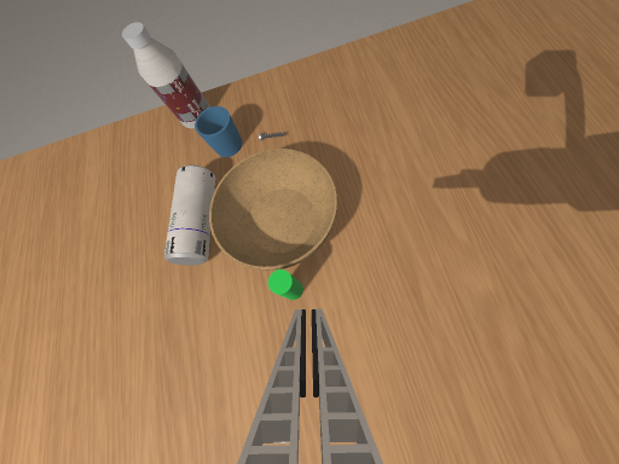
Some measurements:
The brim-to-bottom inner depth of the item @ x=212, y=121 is 2.1 inches.
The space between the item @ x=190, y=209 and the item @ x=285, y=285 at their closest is 4.2 inches.
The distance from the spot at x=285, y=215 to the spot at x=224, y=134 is 5.8 inches.
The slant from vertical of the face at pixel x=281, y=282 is 90°.
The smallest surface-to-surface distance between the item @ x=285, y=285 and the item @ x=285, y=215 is 0.2 inches.
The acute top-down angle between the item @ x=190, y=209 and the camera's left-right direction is 88°.
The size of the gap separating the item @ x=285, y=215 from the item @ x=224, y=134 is 2.4 inches.
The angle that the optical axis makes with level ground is 69°.
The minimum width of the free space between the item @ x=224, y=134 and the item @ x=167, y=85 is 1.7 inches.
